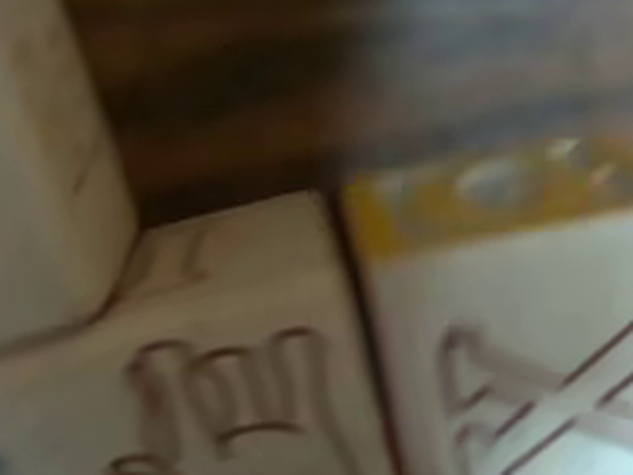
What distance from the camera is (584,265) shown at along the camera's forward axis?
7.7 cm

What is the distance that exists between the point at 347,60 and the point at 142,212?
28mm

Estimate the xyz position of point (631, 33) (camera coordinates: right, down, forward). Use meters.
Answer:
(0.034, -0.022, 0.103)

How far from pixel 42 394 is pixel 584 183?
0.167 feet

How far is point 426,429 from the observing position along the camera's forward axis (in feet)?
0.258

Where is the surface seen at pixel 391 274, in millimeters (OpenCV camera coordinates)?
(6, 3, 76)

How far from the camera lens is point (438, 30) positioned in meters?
0.102

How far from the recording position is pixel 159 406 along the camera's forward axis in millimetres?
76

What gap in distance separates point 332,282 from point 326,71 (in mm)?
33

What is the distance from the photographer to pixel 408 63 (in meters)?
0.102

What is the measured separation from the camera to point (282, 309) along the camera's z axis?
7.7cm

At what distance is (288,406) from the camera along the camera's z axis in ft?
0.253

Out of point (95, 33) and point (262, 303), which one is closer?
point (262, 303)

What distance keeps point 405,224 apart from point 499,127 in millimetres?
26

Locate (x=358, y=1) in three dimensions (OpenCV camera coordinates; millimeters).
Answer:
(5, -24, 100)

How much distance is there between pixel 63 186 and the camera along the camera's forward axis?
3.11 inches

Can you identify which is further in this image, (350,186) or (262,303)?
(350,186)

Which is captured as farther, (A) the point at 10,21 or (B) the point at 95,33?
(B) the point at 95,33

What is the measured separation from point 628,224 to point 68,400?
0.047m

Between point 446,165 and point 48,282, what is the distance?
46 mm

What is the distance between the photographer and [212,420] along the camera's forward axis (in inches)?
3.02
